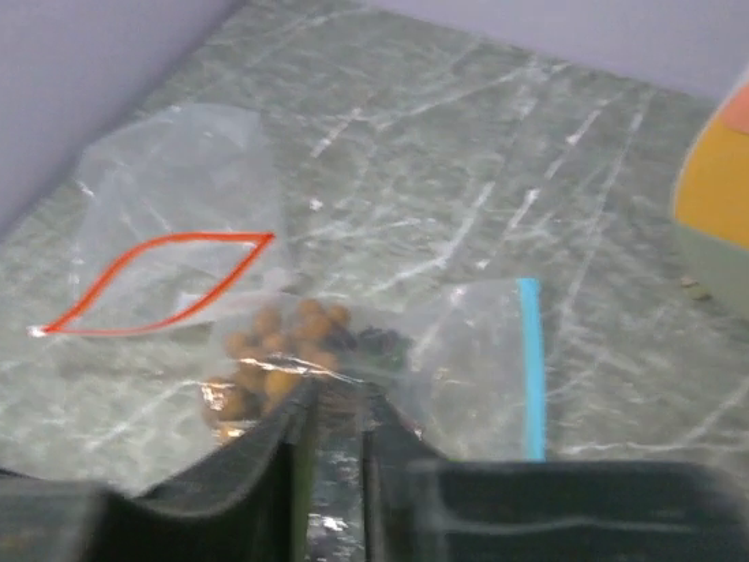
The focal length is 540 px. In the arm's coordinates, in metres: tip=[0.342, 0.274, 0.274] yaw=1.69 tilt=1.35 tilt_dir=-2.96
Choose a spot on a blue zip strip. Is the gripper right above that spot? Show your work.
Blue zip strip: pixel (531, 317)
Going straight down, the gripper lands at: (449, 510)
Gap right in the picture ≈ 0.076 m
Gap up in the picture ≈ 0.146 m
Picture right, in the arm's axes = (cos(yaw), sin(yaw)) = (cos(1.69), sin(1.69)) = (-0.119, 0.993)
Picture up, in the arm's axes = (-sin(yaw), cos(yaw)) = (-0.993, -0.119)
Move = gap right × picture right + gap up × picture up = 0.076 × (-0.119, 0.993) + 0.146 × (-0.993, -0.119) = (-0.154, 0.058) m
New position = tip + move = (0.342, 0.274) + (-0.154, 0.058) = (0.188, 0.332) m
Distance to move = √((-0.154)² + 0.058²) = 0.165 m
Lined up (within 0.02 m)? 0.165 ≥ 0.02, so no
